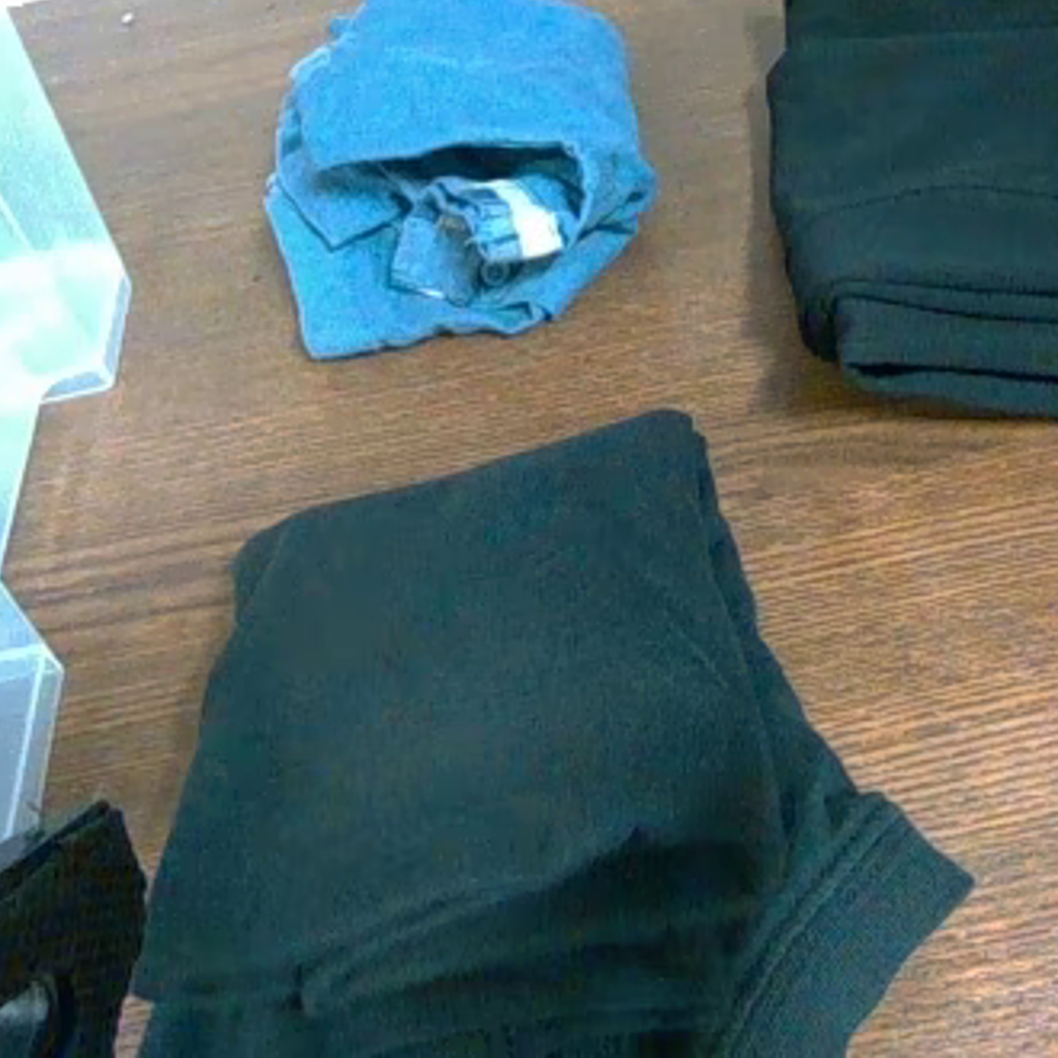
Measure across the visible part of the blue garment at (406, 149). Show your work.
Physical size: about 12.0 cm
Edge pixels: (271, 184), (625, 95)
Size in the image = sqrt((625 - 271)^2 + (184 - 95)^2) = 365 px
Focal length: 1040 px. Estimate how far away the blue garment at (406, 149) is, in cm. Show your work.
Distance = focal length * physical size / size in the image = 1040 * 12.0 / 365 = 34.2 cm
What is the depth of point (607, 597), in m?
0.215
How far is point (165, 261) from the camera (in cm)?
36.9
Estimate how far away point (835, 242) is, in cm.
28.5
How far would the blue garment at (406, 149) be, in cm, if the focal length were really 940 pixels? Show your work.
Distance = focal length * physical size / size in the image = 940 * 12.0 / 365 = 30.9 cm
